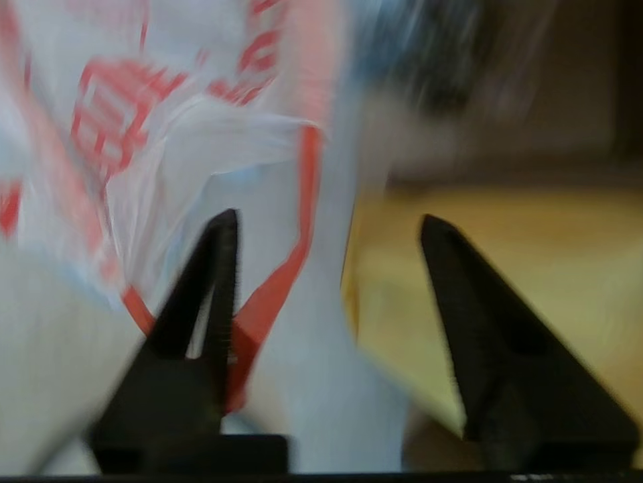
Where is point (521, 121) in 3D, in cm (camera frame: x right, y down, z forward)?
(19.3, -11.6, 42.6)

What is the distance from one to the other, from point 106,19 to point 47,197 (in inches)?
5.98

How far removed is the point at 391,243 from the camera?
1.133 feet

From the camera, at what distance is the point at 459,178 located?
1.428ft

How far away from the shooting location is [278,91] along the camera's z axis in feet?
1.27

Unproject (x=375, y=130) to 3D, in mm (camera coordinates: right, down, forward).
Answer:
(51, -108, 424)

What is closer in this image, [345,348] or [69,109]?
[69,109]

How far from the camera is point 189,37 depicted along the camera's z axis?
35.9 centimetres

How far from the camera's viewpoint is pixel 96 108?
0.34 metres

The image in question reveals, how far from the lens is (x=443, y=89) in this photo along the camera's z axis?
388mm

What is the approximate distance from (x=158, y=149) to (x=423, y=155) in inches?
10.11

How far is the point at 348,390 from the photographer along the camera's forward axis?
45.3 cm

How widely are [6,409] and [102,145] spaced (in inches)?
9.30

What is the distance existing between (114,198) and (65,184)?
39 millimetres

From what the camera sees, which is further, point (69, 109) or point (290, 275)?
point (290, 275)

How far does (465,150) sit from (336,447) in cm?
33.9

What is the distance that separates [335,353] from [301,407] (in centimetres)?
6.5

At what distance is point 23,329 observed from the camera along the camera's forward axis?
1.116 ft

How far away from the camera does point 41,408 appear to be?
0.35m

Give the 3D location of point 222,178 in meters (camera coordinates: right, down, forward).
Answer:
(-0.090, -0.056, 0.379)
